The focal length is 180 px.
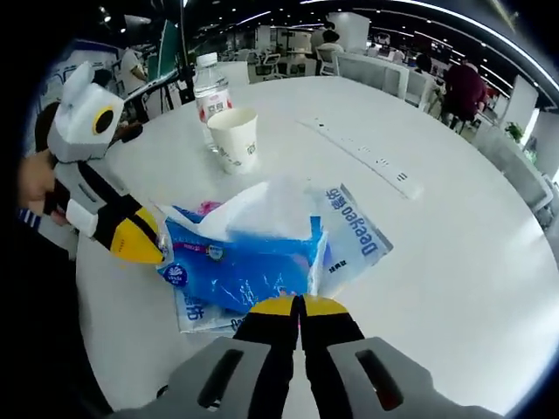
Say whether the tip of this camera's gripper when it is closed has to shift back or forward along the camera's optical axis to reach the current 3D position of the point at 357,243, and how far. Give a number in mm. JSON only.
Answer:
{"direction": "forward", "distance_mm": 56}

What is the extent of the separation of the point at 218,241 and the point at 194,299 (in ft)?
0.210

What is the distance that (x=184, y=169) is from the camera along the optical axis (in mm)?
289

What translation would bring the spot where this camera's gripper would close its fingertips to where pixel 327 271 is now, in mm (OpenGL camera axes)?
(22, -2, -49)

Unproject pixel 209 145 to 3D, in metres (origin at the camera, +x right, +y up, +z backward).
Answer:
(-0.172, 0.138, -0.330)

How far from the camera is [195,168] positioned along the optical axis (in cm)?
29.1

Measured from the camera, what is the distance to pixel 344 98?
0.549m

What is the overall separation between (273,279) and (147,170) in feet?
1.203

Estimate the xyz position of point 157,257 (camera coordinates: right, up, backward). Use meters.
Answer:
(-0.120, -0.038, -0.127)

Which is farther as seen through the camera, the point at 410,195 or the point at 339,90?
the point at 339,90

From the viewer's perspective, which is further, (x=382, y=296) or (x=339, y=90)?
(x=339, y=90)

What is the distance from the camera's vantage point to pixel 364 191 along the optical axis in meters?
0.260

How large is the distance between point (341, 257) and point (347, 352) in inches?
5.09

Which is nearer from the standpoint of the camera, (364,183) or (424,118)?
(364,183)

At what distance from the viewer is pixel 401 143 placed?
1.195 feet

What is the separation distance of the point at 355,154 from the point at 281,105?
0.967 ft

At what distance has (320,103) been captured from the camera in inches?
19.22

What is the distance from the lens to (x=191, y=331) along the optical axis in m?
0.123

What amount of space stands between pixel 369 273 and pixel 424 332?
10.3cm

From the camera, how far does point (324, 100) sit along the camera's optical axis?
51.0cm

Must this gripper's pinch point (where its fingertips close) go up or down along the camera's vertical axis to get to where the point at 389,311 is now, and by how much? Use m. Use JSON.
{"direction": "down", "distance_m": 0.047}

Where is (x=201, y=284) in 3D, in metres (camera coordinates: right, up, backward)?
(-0.077, -0.059, -0.131)

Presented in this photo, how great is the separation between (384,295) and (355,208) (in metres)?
0.106

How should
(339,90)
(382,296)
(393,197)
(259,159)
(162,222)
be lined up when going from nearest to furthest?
(382,296), (162,222), (393,197), (259,159), (339,90)

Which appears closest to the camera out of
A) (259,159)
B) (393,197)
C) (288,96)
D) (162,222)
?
(162,222)

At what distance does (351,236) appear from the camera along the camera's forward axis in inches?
7.47

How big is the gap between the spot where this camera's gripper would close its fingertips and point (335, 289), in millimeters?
50
